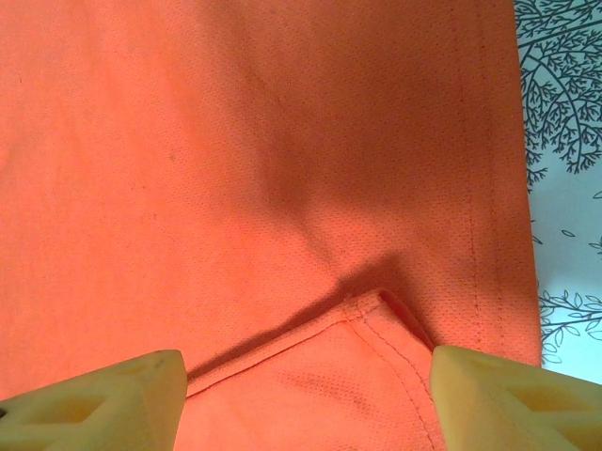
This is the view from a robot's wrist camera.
Input: How far should the end effector advance along its axis to be level with the orange t-shirt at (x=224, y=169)? Roughly is fine. Say it as you would aloud.
Output: Seventy-four millimetres.
Input: Shift needed to aim at the orange t-shirt, excluding any forward motion? Roughly is fine. Say it as you would aloud.
Output: Left: thirty-two millimetres / up: thirty millimetres.
